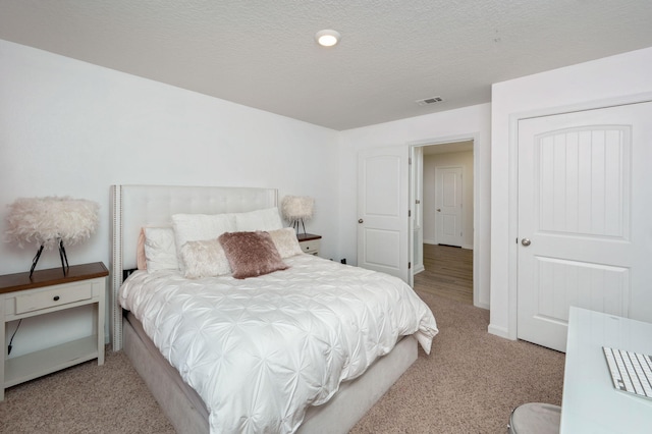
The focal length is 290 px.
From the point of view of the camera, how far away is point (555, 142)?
2.46 metres

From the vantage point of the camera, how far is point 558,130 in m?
2.44

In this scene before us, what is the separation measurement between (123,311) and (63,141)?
1.48m

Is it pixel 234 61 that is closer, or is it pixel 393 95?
pixel 234 61

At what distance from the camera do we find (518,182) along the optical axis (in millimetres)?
2664

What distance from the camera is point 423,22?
5.94ft

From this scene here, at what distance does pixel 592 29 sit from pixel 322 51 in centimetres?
179

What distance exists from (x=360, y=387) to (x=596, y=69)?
2.99 m

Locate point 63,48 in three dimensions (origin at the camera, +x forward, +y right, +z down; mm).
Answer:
(2166, -1988, -1278)

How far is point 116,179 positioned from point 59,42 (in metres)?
1.06

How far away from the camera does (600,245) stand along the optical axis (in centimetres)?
229

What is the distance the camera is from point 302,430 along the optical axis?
1.37 meters

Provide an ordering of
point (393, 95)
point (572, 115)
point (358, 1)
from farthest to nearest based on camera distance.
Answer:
point (393, 95) > point (572, 115) > point (358, 1)

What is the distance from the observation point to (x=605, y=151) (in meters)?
2.26

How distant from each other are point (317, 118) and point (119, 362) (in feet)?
11.3

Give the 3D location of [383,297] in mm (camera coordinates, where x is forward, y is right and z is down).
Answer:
(1938, 390, 549)

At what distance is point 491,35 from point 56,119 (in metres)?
3.33

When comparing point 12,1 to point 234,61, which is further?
point 234,61

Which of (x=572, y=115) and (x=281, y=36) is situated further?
(x=572, y=115)

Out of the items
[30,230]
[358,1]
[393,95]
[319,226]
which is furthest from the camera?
[319,226]

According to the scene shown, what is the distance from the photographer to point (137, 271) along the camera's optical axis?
2447 millimetres

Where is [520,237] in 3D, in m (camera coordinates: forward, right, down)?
(2.68, 1.82, 0.20)

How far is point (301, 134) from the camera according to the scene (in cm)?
423
